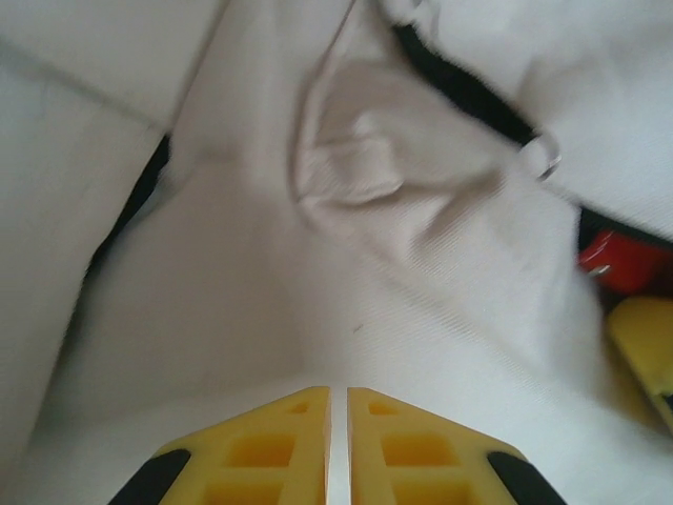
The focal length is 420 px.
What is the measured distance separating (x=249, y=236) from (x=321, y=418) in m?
0.057

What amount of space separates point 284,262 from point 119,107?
0.197ft

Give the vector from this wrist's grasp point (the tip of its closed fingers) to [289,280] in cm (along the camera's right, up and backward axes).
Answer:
(-1.4, 2.7, -2.2)

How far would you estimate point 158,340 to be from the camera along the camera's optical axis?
110mm

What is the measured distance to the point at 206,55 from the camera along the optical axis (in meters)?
0.113

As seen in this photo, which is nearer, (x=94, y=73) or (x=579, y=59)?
(x=94, y=73)

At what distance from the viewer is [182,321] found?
112mm

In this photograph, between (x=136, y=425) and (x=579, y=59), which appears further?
(x=579, y=59)

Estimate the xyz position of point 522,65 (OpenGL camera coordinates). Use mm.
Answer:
(59, 60, -130)

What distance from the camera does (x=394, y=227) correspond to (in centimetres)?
11.7

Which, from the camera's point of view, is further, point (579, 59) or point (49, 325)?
point (579, 59)

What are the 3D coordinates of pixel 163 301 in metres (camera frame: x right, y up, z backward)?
(-0.046, -0.012, -0.111)

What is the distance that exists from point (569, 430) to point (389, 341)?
8.5 cm

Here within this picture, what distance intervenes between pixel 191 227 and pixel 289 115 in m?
0.042

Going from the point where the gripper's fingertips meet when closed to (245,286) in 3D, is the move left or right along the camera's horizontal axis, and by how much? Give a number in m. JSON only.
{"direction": "left", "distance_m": 0.026}

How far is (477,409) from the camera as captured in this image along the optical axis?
0.131 meters

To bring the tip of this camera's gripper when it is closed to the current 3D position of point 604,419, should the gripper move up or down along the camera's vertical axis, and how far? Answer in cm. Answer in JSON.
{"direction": "down", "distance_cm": 2.6}

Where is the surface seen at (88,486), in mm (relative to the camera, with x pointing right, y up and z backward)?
(-65, -61, -109)

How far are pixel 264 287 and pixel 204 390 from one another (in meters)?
0.032

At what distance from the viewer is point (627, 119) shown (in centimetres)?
12.8

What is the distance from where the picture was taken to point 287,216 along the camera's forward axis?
11.6 centimetres

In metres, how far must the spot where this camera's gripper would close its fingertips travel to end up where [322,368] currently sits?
0.022

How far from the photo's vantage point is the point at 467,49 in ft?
0.418

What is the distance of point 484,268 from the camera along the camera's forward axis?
0.400ft
